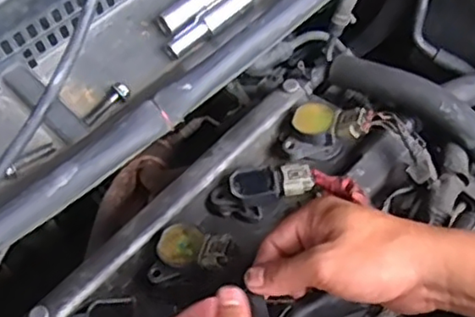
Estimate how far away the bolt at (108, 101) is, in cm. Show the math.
Edge pixels: (125, 84), (88, 125)
Physical size ≈ 3.3 cm
Apparent size = √((125 − 88)² + (125 − 84)²) = 55 px
Focal length ≈ 630 px
Depth = focal length × physical size / apparent size = 630 × 3.3 / 55 = 37.8 cm
